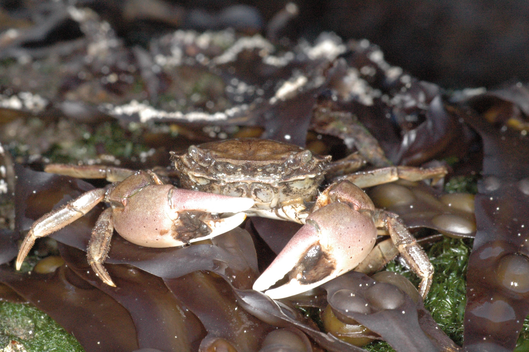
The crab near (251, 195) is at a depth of 13.2 centimetres.
